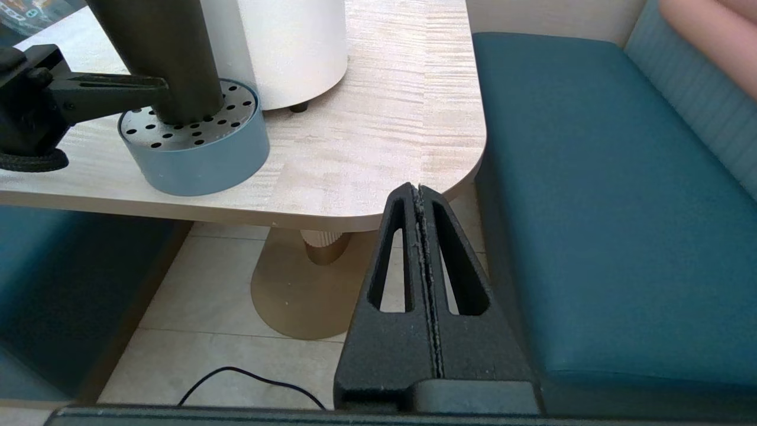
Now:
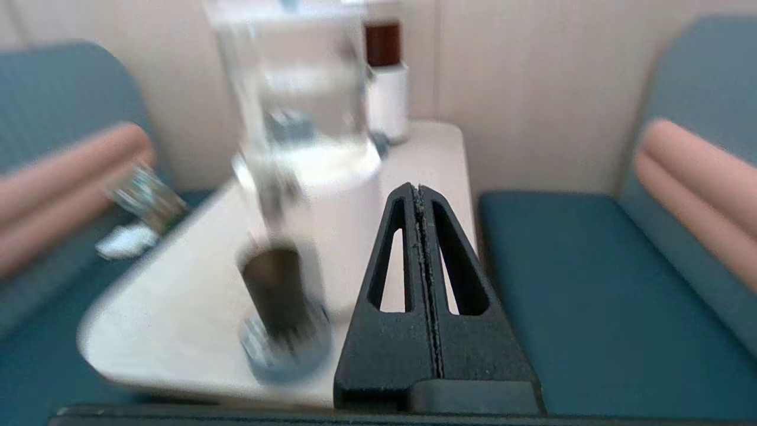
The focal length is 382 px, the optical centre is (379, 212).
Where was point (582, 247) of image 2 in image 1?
[584, 96]
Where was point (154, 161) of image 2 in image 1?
out of view
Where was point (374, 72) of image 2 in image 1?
out of view
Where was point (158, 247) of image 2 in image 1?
hidden
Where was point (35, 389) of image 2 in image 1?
out of view
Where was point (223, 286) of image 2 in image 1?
hidden
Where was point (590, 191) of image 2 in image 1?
[595, 40]
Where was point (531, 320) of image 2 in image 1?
[522, 169]
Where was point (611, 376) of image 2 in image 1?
[609, 224]
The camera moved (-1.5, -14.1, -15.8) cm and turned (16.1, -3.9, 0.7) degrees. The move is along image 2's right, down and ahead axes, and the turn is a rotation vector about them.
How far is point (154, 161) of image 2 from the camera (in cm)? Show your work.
Match in image 1: out of view, so can't triangulate
Depth by eye: about 156.5 cm
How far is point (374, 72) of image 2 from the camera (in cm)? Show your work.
Match in image 1: out of view, so can't triangulate
Depth by eye: about 112.7 cm
